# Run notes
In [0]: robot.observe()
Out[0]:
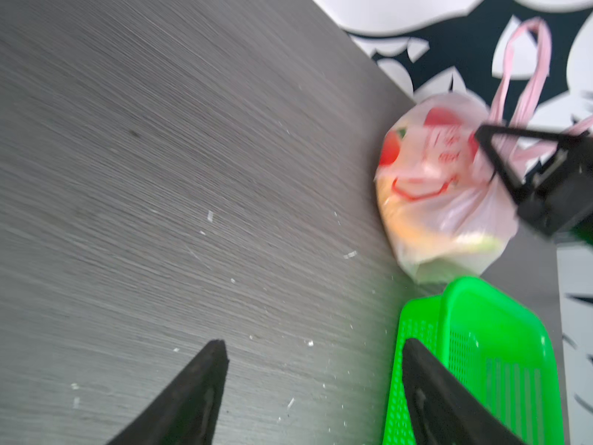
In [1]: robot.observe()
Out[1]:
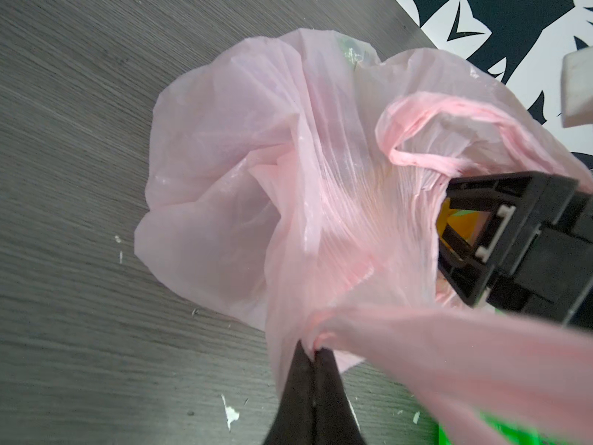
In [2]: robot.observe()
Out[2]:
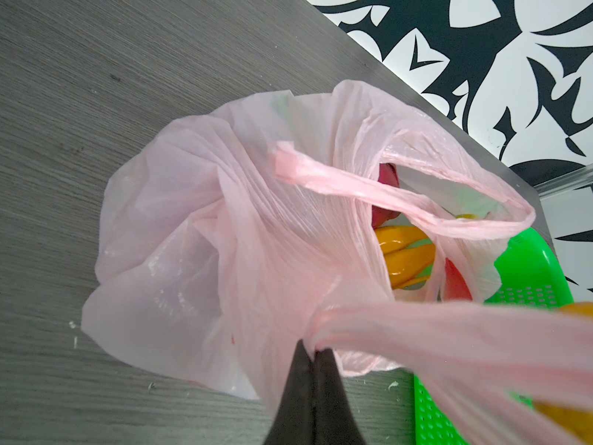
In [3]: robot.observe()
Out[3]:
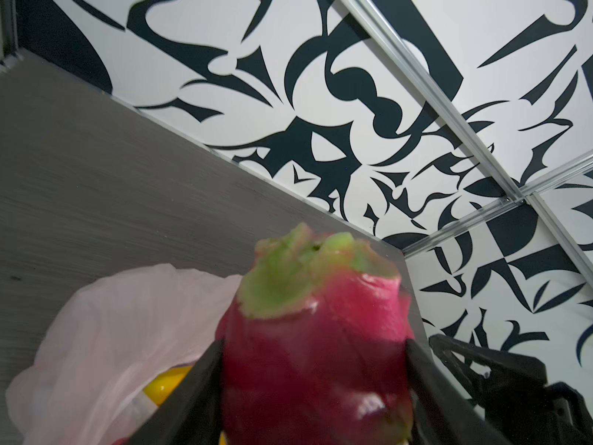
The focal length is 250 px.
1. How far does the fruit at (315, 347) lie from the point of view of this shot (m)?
The fruit at (315, 347) appears at a camera distance of 0.071 m.
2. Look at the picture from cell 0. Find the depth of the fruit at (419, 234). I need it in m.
In camera coordinates, the fruit at (419, 234) has a depth of 0.313 m.
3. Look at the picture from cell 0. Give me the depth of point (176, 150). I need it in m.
The range from the camera to point (176, 150) is 0.264 m.
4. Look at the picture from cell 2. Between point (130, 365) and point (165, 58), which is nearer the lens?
Comparing point (165, 58) with point (130, 365), the nearer to the camera is point (130, 365).
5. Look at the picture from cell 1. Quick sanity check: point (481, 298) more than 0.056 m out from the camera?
Yes
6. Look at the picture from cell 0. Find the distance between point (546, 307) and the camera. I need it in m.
Measured from the camera, point (546, 307) is 0.577 m away.
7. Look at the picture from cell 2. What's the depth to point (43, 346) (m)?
The distance between the lens and point (43, 346) is 0.173 m.
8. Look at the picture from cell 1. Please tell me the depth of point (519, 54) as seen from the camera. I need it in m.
The range from the camera to point (519, 54) is 0.480 m.
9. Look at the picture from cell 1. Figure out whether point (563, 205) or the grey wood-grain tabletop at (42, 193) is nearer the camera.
Of the two, the grey wood-grain tabletop at (42, 193) and point (563, 205), the one nearest the camera is point (563, 205).
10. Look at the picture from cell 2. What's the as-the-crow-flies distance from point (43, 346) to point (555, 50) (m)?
A string stretched from point (43, 346) to point (555, 50) would measure 0.825 m.
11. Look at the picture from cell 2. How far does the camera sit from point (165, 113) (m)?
From the lens, point (165, 113) is about 0.255 m away.
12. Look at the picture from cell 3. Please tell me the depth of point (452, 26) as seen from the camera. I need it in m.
The distance between the lens and point (452, 26) is 0.425 m.
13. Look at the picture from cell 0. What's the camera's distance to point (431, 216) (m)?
The camera depth at point (431, 216) is 0.298 m.
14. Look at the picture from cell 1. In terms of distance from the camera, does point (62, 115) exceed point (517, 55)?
No
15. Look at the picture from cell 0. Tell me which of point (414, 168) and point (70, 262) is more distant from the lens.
Of point (414, 168) and point (70, 262), the more distant from the viewpoint is point (414, 168).
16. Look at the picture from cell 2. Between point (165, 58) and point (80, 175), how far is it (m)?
In the real scene, point (80, 175) and point (165, 58) are separated by 0.150 m, point to point.
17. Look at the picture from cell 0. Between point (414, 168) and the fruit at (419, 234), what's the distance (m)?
In the real scene, point (414, 168) and the fruit at (419, 234) are separated by 0.080 m, point to point.
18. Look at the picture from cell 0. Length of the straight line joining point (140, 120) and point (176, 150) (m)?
The distance of point (140, 120) from point (176, 150) is about 0.041 m.
